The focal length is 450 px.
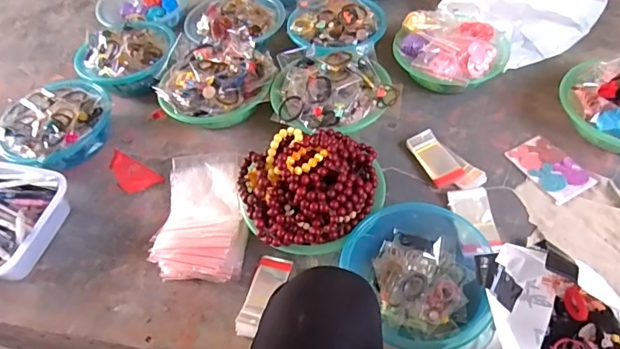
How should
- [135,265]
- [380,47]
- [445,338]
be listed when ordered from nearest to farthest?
[445,338]
[135,265]
[380,47]

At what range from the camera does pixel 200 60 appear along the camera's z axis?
3.066 feet

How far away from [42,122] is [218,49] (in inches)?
14.47

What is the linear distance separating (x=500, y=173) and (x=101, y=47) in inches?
34.54

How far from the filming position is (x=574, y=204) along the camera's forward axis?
2.546 feet

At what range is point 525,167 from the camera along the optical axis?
32.78 inches

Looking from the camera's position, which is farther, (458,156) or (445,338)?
(458,156)

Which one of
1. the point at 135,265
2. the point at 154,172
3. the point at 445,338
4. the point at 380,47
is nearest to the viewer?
the point at 445,338

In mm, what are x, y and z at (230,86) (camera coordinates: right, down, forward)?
(-160, -178, 924)

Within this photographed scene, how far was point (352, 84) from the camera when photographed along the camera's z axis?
0.891m

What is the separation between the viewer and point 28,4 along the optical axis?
1.374 m

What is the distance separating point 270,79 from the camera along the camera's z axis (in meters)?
0.952

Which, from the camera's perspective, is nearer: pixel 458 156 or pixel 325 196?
pixel 325 196

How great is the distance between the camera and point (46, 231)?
809 mm

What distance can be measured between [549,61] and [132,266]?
3.197 ft

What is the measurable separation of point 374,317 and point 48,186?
25.31 inches

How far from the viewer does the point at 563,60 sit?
3.337 ft

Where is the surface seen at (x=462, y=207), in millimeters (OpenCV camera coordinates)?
(266, 58, 778)

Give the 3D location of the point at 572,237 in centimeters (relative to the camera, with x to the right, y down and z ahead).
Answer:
(43.8, 10.4, 74.0)

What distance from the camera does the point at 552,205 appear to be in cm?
77.6

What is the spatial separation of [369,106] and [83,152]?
22.75 inches

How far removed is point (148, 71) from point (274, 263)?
0.538 meters

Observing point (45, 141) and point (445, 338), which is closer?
point (445, 338)
